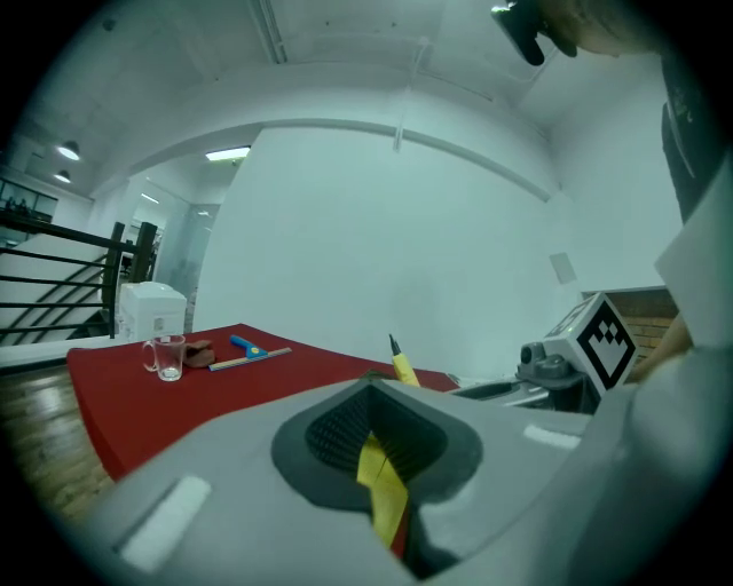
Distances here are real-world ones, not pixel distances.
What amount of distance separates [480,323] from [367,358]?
650 millimetres

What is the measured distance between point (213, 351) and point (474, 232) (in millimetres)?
1314

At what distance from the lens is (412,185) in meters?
0.896

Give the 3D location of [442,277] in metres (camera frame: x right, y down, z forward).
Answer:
(0.389, -0.084, 0.866)

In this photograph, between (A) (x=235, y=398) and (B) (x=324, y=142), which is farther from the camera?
(B) (x=324, y=142)

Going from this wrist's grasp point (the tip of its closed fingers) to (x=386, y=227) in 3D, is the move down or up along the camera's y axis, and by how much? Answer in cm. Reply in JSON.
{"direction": "up", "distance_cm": 40.5}

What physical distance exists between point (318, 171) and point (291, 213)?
1.045ft

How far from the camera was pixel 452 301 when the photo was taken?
860 mm

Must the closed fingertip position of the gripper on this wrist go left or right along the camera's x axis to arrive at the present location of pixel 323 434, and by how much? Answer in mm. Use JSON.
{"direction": "left", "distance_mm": 27}

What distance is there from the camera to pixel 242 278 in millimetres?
849

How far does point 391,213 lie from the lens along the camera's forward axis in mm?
882

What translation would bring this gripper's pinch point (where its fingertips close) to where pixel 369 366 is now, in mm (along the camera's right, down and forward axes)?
(-6, 275, 625)

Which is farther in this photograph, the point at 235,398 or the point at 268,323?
the point at 268,323

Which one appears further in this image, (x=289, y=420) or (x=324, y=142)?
(x=324, y=142)

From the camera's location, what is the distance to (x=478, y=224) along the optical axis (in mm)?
892

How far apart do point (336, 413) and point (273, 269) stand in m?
0.949

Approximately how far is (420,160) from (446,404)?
1.264 metres

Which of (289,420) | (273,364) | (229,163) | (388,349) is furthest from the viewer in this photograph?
(229,163)

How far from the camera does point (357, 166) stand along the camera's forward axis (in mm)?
898

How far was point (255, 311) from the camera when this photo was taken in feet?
2.761

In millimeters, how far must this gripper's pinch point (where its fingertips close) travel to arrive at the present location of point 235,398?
412

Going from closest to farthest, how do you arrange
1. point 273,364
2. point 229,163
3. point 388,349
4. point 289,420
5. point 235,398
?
point 289,420 < point 235,398 < point 273,364 < point 388,349 < point 229,163

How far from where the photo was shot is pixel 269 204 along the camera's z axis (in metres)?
0.875

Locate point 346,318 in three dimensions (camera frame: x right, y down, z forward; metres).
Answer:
(-0.111, 0.127, 0.846)

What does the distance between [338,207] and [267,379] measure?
858mm

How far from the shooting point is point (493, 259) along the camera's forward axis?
2.892 feet

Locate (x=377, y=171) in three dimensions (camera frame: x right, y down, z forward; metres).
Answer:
(0.051, -0.727, 0.898)
